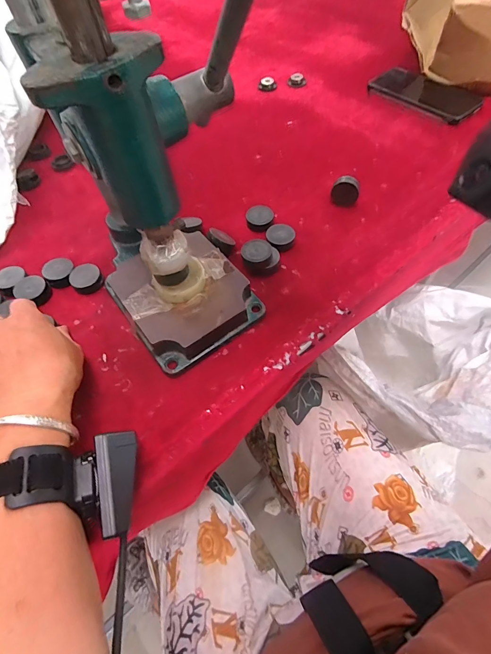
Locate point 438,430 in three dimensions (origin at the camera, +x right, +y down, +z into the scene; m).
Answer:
(0.210, 0.113, 0.374)

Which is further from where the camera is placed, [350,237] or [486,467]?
[486,467]

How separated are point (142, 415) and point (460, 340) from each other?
22.26 inches

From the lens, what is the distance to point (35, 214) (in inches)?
17.76

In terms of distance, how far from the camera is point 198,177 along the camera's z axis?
478 mm

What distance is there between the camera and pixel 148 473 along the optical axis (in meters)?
0.272

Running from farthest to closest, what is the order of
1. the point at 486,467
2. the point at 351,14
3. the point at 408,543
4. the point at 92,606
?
the point at 486,467 > the point at 351,14 > the point at 408,543 > the point at 92,606

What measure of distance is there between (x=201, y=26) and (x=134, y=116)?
798 mm

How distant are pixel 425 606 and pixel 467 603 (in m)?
0.077

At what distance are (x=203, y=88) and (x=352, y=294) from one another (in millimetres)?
225

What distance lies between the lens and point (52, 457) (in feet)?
0.713

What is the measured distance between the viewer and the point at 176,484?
0.301m

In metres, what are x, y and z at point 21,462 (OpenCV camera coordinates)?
(-0.137, 0.083, 0.210)

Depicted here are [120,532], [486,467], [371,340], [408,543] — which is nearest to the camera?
[120,532]

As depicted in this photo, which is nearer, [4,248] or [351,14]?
[4,248]

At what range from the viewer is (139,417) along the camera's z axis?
0.983 ft

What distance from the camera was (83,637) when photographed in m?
0.179

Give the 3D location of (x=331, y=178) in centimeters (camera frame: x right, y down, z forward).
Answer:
(11.5, -19.9, 45.9)

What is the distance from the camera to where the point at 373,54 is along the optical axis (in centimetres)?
65.7

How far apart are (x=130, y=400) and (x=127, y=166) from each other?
0.195 meters

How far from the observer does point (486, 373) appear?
455mm

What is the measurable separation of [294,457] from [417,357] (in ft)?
1.289

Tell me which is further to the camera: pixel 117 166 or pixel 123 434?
pixel 123 434
